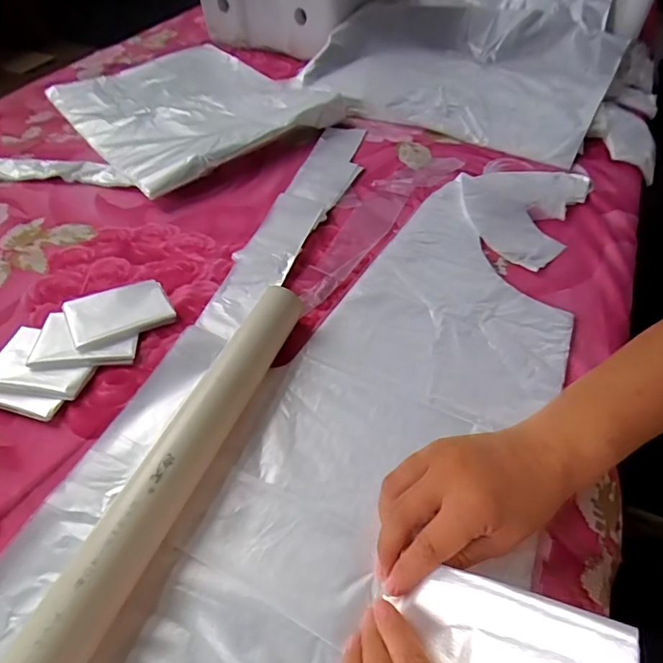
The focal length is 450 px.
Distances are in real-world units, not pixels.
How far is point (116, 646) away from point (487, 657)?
0.203m

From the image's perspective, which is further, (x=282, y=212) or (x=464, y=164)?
(x=464, y=164)

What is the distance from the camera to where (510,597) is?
0.229 m

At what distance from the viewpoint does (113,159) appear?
1.884 ft

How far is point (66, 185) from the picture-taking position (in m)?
0.547

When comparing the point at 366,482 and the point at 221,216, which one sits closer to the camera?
the point at 366,482

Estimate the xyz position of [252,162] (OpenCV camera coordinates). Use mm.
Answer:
(-100, -214, 567)

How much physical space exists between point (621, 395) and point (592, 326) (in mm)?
135

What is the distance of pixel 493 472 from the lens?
251 millimetres

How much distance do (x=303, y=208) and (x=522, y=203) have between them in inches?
9.71

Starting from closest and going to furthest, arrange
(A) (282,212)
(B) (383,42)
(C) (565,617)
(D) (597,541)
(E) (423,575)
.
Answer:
1. (C) (565,617)
2. (E) (423,575)
3. (D) (597,541)
4. (A) (282,212)
5. (B) (383,42)

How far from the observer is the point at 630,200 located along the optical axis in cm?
51.8

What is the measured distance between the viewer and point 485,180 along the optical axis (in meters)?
0.535

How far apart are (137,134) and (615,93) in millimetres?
695

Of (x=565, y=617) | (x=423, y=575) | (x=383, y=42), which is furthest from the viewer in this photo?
(x=383, y=42)

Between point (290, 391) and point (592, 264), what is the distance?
330 millimetres

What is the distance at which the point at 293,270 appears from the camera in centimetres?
45.1

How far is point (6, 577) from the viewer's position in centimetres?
27.6

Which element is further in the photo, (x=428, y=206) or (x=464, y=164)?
(x=464, y=164)

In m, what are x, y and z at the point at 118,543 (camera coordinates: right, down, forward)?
(-0.122, 0.122, 0.256)

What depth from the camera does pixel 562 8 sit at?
0.751 meters

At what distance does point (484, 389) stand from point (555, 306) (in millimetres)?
123

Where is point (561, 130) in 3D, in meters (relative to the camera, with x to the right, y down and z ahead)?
(0.306, -0.268, 0.596)
